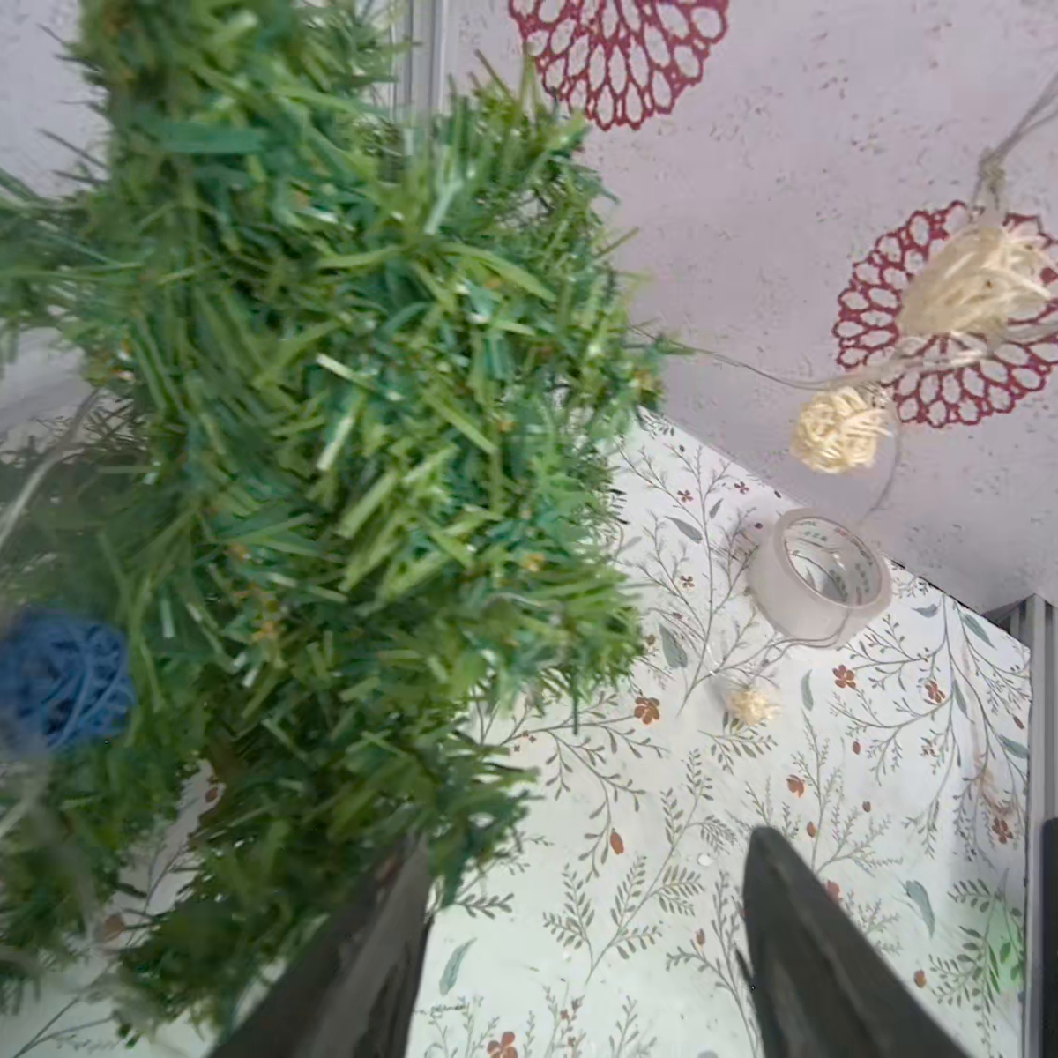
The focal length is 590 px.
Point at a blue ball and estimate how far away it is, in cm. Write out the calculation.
Position in the image: (55, 681)
Edge pixels: (34, 751), (71, 614)
Apparent span = √((71 − 34)² + (751 − 614)²) = 142 px
Real span ≈ 3.0 cm
Distance = focal length × real span / apparent span = 590 × 3.0 / 142 = 12.5 cm
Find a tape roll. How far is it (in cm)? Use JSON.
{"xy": [820, 560], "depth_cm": 48.9}
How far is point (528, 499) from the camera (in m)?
0.13
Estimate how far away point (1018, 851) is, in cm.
38.8
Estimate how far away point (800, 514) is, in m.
0.47
